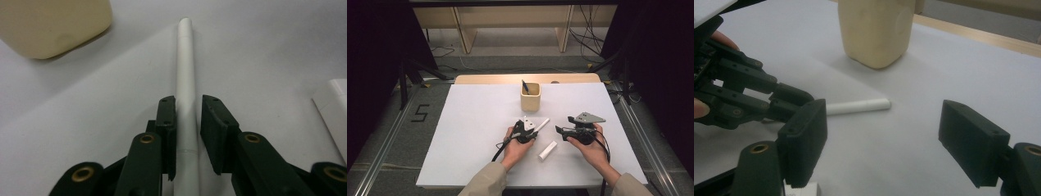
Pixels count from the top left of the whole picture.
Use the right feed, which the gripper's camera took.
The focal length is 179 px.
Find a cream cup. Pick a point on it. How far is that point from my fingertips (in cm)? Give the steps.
Where the fingertips would meet: at (881, 108), depth ≈ 11.2 cm
Cream cup: at (876, 28), depth ≈ 21.1 cm
Forward = object depth - fingertip depth = 21.1 - 11.2 = 9.9 cm
Right of the fingertips ≈ 0.3 cm
Down from the fingertips ≈ -9.0 cm
Distance = sqrt(forward^2 + right^2 + down^2) = sqrt(9.9^2 + 0.3^2 + (-9.0)^2) = 13.4 cm
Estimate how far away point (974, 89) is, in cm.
23.5
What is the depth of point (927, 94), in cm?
22.9
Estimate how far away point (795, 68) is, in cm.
27.1
